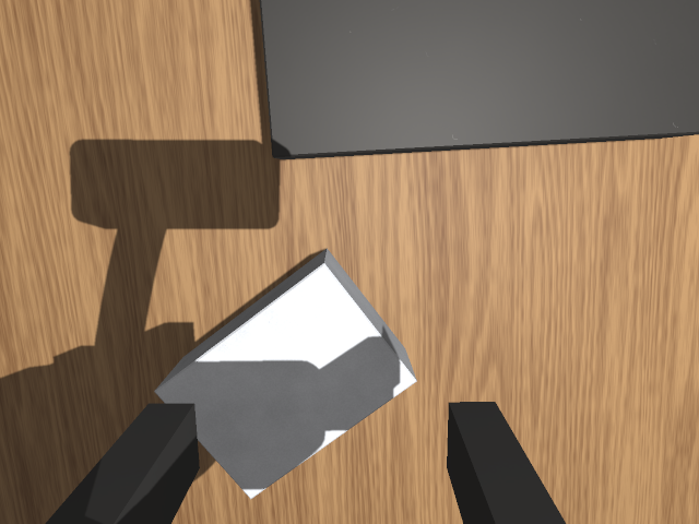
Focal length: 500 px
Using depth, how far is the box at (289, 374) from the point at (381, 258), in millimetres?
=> 78 mm or so.
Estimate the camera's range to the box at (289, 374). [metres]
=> I'd estimate 0.225 m.
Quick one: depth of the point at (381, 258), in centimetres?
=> The camera is 26.1 cm from the point at (381, 258).
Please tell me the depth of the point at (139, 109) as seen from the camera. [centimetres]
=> 24.6 cm or so.
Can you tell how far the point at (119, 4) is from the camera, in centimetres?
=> Roughly 23.7 cm from the viewpoint.
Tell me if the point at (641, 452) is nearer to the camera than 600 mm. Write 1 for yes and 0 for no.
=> 1
